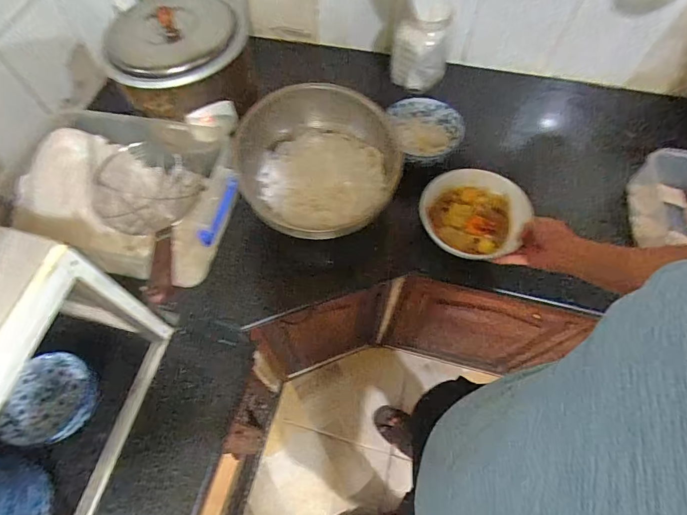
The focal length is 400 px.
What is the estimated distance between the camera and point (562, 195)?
897mm

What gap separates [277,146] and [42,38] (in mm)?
615

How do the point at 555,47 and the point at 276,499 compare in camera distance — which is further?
the point at 276,499

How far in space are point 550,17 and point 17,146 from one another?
121.8cm

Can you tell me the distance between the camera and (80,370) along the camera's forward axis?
2.573 feet

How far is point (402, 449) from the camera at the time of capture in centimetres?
121.4

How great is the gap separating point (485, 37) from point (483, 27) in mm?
29

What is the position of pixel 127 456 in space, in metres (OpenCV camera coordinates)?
(-0.421, 0.386, 0.746)

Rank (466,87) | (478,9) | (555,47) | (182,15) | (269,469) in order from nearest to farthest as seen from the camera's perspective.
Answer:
(182,15) < (478,9) < (555,47) < (466,87) < (269,469)

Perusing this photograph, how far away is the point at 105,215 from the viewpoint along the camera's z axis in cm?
76.6

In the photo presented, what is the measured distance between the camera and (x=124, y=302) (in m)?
0.666

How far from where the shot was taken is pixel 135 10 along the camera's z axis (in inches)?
40.31

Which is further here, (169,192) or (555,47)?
(555,47)

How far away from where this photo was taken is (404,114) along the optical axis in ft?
2.961

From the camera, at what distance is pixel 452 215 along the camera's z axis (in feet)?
2.620

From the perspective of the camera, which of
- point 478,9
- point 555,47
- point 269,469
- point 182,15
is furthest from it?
point 269,469

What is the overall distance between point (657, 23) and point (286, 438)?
4.672ft

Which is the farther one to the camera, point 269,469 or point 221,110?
point 269,469

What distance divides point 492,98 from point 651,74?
346 mm

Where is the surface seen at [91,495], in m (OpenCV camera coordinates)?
(-0.477, 0.450, 0.721)

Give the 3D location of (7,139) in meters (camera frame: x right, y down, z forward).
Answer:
(-0.709, -0.249, 0.792)

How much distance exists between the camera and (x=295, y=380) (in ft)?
4.360

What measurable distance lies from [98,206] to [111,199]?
37 mm
